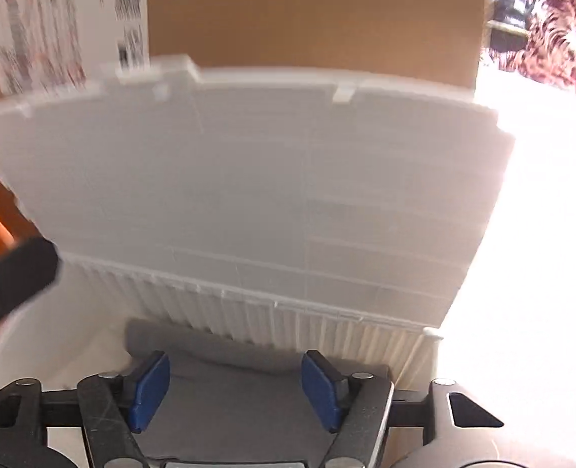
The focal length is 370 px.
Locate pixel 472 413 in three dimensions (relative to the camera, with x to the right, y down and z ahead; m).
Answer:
(0.047, 0.042, 0.077)

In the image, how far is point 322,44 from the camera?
12.5 centimetres

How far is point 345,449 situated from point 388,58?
0.122 m

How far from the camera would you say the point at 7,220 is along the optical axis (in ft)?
0.956

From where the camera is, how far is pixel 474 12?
10.0 centimetres

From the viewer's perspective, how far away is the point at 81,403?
6.9 centimetres

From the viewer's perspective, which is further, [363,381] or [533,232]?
[533,232]

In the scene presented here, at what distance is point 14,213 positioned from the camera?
0.915 ft

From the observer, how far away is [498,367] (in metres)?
0.254

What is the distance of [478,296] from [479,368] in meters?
0.071

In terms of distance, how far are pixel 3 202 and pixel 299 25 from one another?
0.301m

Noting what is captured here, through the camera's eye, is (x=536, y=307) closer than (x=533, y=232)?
Yes

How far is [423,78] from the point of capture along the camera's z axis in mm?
122

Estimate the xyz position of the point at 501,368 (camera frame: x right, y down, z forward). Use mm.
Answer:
(176, 101, 253)

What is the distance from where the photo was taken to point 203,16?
0.127 metres

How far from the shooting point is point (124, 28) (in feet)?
0.446

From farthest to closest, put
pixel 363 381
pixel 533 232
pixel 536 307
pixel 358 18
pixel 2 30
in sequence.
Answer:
pixel 533 232 > pixel 536 307 > pixel 2 30 > pixel 358 18 > pixel 363 381

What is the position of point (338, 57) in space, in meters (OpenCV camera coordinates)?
(0.020, -0.065, 0.127)

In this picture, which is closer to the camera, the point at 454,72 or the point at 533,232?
the point at 454,72

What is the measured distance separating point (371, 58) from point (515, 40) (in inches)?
57.29

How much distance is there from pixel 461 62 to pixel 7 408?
0.174 m

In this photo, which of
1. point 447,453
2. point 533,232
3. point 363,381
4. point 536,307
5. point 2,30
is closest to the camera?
point 447,453
